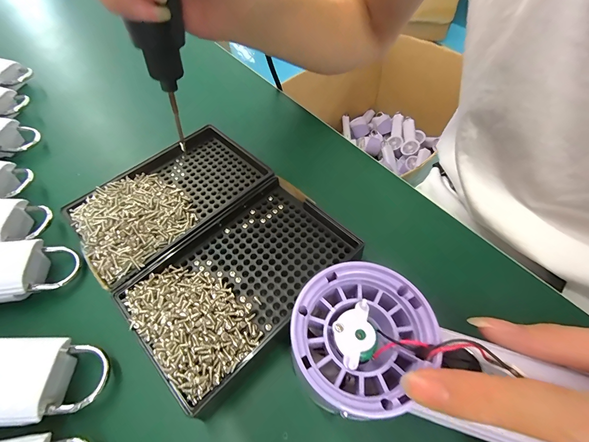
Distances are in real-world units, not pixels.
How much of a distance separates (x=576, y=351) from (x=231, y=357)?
15.7 cm

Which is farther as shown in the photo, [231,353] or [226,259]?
[226,259]

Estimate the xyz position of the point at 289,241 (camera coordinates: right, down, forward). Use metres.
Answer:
(-0.004, 0.014, 0.203)

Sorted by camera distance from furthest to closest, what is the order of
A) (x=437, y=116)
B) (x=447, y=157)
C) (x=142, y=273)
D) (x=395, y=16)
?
(x=437, y=116)
(x=447, y=157)
(x=395, y=16)
(x=142, y=273)

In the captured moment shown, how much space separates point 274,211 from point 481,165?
191mm

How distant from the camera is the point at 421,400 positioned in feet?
0.35

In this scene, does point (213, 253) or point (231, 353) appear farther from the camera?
point (213, 253)

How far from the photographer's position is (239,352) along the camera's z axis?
158mm

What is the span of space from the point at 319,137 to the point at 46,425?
1.033 ft

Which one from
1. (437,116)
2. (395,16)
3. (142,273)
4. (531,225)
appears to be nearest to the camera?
(142,273)

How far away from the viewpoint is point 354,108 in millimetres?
1185

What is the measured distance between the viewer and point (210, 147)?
0.26 metres

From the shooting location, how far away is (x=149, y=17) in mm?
142

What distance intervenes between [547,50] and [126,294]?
0.30 m

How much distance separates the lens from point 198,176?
24.2 cm

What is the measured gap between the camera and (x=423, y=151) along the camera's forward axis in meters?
0.97

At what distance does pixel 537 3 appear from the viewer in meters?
0.17

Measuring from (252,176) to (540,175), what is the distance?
226 mm

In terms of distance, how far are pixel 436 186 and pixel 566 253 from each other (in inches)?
5.67

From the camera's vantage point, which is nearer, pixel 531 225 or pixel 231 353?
pixel 231 353

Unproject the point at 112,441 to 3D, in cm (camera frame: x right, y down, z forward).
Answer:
(-9.6, 11.7, 15.5)

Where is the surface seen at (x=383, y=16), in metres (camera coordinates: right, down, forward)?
(0.095, -0.217, 0.312)

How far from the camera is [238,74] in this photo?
32.9 centimetres
